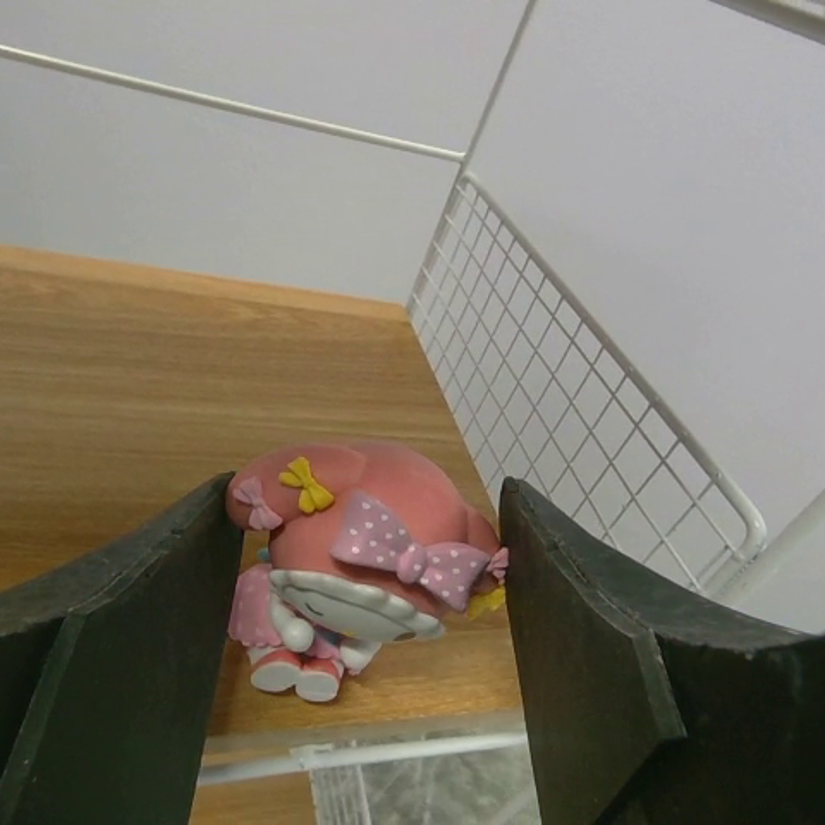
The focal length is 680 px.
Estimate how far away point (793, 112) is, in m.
0.138
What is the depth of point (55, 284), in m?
0.240
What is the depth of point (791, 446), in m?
0.133
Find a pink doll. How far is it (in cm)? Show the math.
Position in the image: (377, 545)
Endpoints: (283, 449), (391, 639)
Size in pixels = sqrt((391 - 283)**2 + (639 - 449)**2) = 219 px
Physical size ~ 4.2 cm
Depth = focal length * physical size / size in pixels = 680 * 4.2 / 219 = 13.0 cm
